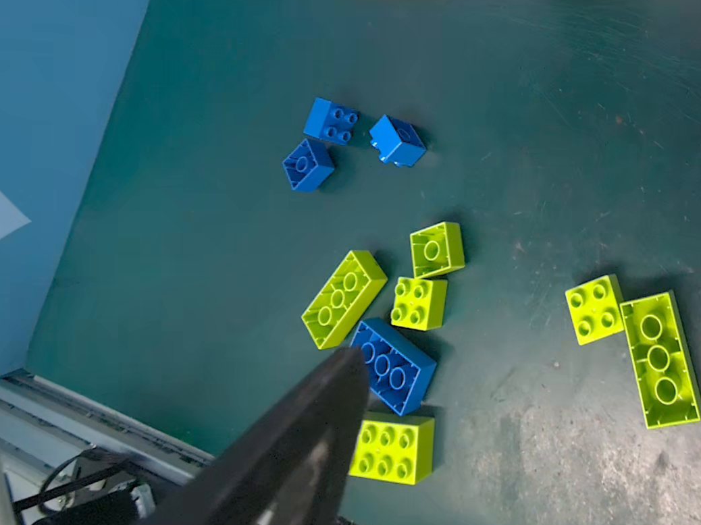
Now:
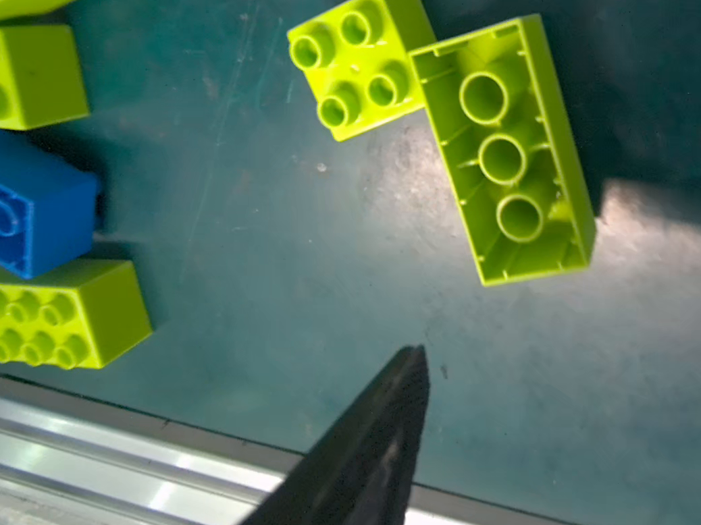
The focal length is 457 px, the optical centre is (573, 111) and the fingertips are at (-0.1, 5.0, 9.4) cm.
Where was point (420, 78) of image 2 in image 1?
[623, 316]
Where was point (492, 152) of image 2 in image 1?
[654, 354]
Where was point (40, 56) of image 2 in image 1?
[438, 294]
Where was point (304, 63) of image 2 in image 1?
[572, 306]
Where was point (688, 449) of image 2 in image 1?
out of view
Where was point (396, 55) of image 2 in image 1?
[612, 305]
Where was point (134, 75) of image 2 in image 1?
[469, 308]
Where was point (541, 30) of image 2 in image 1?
[674, 297]
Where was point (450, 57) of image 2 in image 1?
[635, 307]
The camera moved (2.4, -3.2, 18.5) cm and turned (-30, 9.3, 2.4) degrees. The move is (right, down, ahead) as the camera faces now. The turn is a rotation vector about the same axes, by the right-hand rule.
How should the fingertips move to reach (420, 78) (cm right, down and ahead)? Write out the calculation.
In image 1: (623, 316)
Lens distortion: small
Without the rotation = (623, 316) rotated by (30, -9.3, -2.4) degrees = (549, 63)
Shift in x = 549 - 420 = 129 px
Pixels from centre = 549 - 573 = -24 px
Depth = (focal length * move right - pixels from centre * move ahead) / shift = (457 * 2.4 - (-24) * 18.5) / 129 = (1096.8 - (-444)) / 129 = 1540.8 / 129 = 11.9 cm
Right of the camera = (x - centre x) * depth / focal length = (420 - 573) * 11.9 / 457 = -4.0 cm
Down from the camera = (y - centre y) * depth / focal length = (78 - 111) * 11.9 / 457 = -0.9 cm
From the fingertips = (right, down, depth) - fingertips = (-4.0, -0.9, 11.9) - (-0.1, 5.0, 9.4) = (-3.9, -5.9, 2.5) cm
Between the fingers? no
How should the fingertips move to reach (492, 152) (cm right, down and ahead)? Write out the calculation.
In image 1: (654, 354)
Lens distortion: small
Without the rotation = (654, 354) rotated by (30, -9.3, -2.4) degrees = (577, 92)
Shift in x = 577 - 492 = 85 px
Pixels from centre = 577 - 573 = 4 px
Depth = (focal length * move right - pixels from centre * move ahead) / shift = (457 * 2.4 - 4 * 18.5) / 85 = (1096.8 - 74) / 85 = 1022.8 / 85 = 12.0 cm
Right of the camera = (x - centre x) * depth / focal length = (492 - 573) * 12.0 / 457 = -2.1 cm
Down from the camera = (y - centre y) * depth / focal length = (152 - 111) * 12.0 / 457 = 1.1 cm
From the fingertips = (right, down, depth) - fingertips = (-2.1, 1.1, 12.0) - (-0.1, 5.0, 9.4) = (-2.0, -3.9, 2.6) cm
Between the fingers? no
